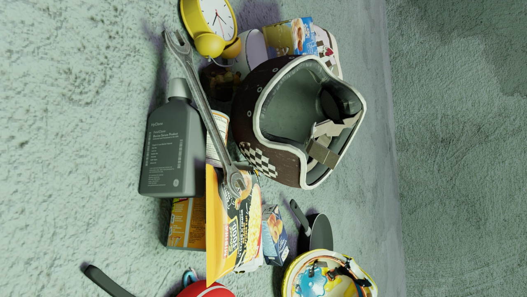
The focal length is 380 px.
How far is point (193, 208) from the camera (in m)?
0.560
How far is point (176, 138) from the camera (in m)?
0.529
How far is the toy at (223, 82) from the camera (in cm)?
69.4
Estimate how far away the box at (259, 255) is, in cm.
72.3
